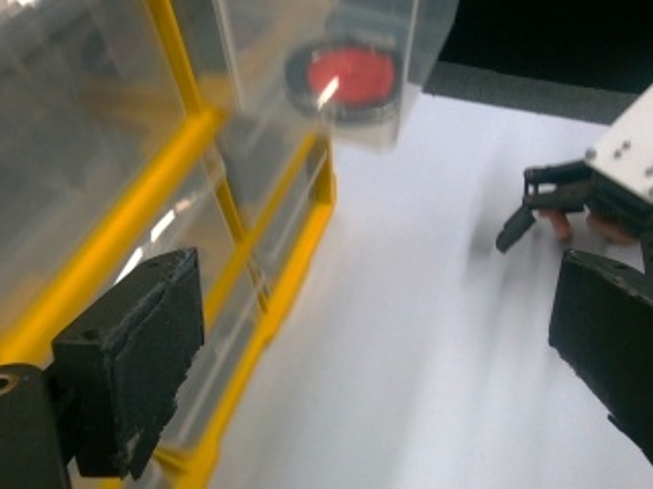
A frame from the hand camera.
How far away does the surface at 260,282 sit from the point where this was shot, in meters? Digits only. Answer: 0.313
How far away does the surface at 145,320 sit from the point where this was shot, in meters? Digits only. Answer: 0.074
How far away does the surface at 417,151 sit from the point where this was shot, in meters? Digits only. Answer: 0.485
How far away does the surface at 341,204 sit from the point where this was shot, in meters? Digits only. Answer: 0.447
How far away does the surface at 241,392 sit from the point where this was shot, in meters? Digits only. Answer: 0.336
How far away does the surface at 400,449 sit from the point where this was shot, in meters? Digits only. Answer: 0.316
